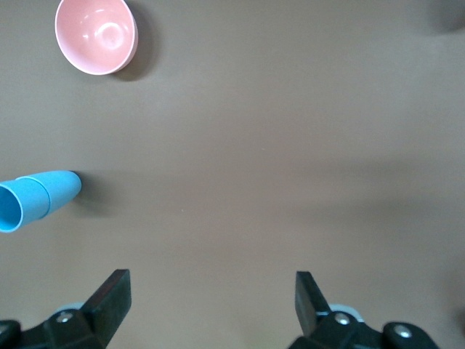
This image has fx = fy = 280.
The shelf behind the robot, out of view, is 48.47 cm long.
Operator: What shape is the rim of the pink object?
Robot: The rim of the pink object is round.
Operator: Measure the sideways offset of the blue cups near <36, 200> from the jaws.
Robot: 30.5cm to the left, roughly.
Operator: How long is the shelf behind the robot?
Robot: 48.47 cm
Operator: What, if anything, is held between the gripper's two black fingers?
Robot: The gripper is not holding anything.
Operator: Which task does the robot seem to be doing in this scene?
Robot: Picking up or tidying tableware
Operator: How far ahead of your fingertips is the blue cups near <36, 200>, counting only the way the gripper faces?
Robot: About 28.8cm along the axis.
